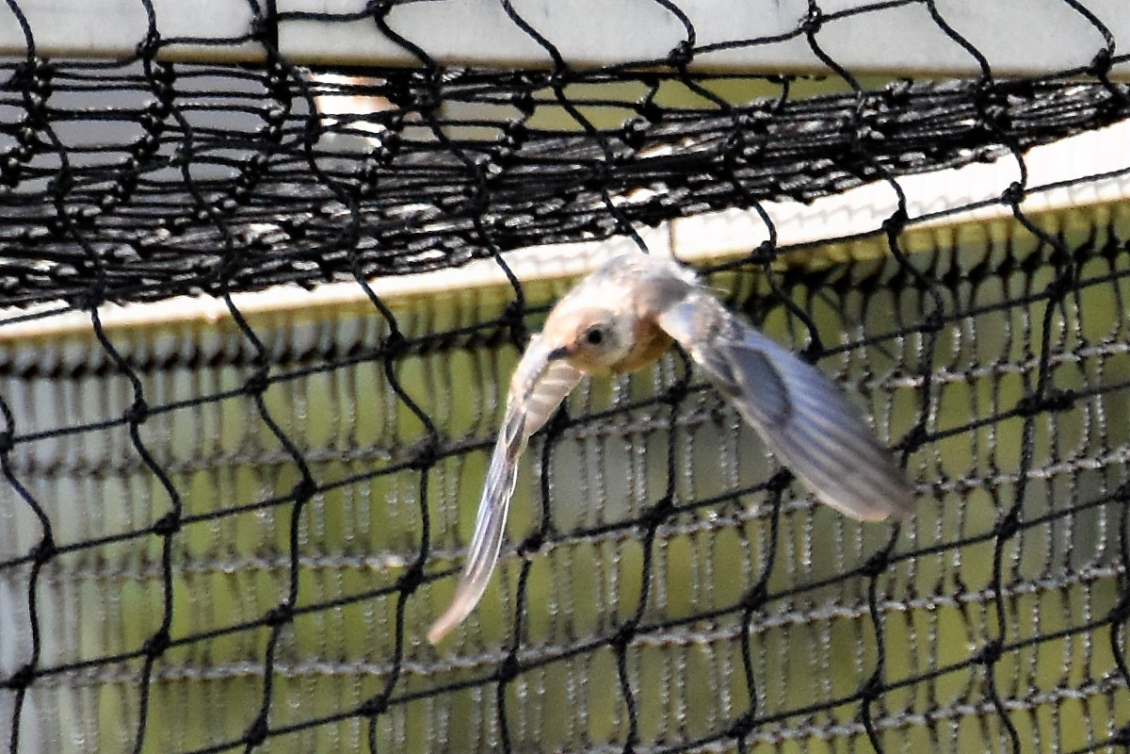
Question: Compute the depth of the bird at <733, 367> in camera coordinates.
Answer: 56.0 centimeters

